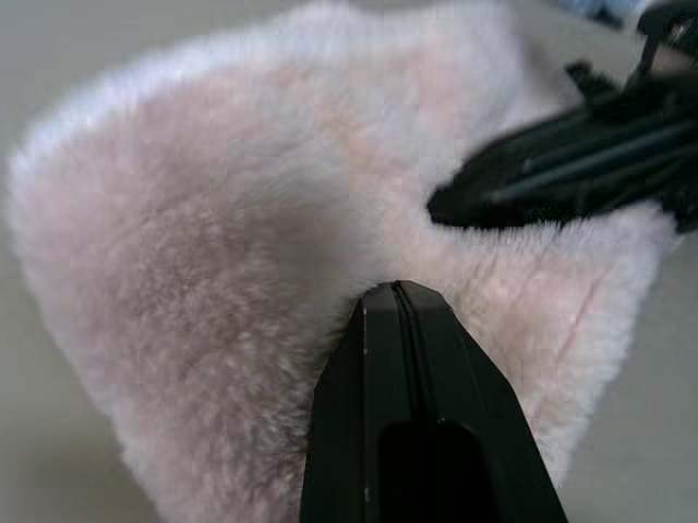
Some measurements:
Please determine how far apart the surface at 39,487 and the surface at 479,271 are. I need it in centimeters. Answer: 10.5
Quick check: how far is the surface at 85,450 from the surface at 32,496 in centimeters? Answer: 1.3
depth from camera for the surface at 39,487
I need it in centimeters. Answer: 7.8
Depth-wise, which is further back, the surface at 421,374 or the surface at 488,317? Answer: surface at 488,317
Assess if the surface at 479,271 is at a larger distance from the camera than the surface at 275,400. Answer: yes
